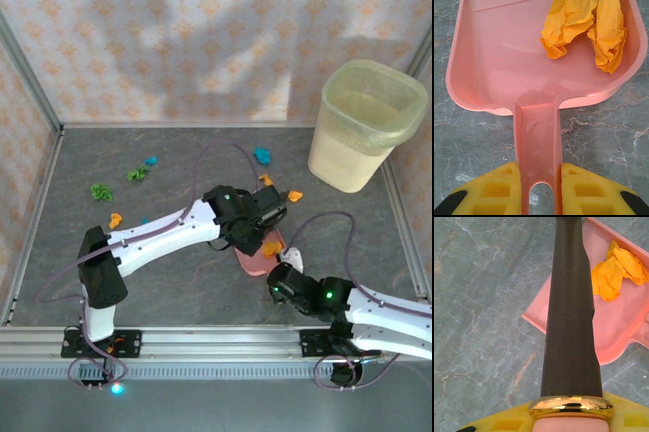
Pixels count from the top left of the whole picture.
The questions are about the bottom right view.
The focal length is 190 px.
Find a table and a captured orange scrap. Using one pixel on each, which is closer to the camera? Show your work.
Table: pixel (473, 313), depth ≈ 25.1 cm
Captured orange scrap: pixel (616, 265), depth ≈ 20.5 cm
Compare the depths: 20.5 < 25.1
Closer: captured orange scrap
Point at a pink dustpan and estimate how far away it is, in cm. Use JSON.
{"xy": [628, 318], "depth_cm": 23.7}
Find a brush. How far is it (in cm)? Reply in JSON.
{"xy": [570, 313], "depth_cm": 8.3}
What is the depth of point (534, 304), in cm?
24.6
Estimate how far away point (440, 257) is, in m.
0.243
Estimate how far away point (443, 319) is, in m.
0.254
